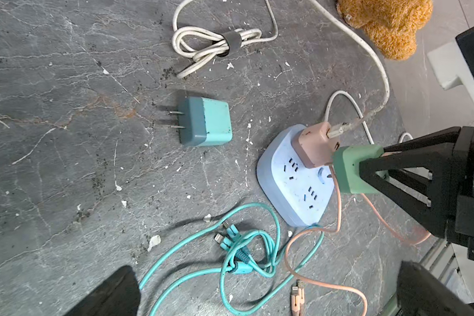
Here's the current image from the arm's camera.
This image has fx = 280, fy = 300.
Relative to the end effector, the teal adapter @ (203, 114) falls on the left.
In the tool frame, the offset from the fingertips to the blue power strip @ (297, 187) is 3.1 cm right, 11.1 cm down and 19.1 cm forward.
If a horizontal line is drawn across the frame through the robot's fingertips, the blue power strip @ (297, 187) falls above it.
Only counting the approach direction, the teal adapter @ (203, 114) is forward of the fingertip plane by 17.7 cm.
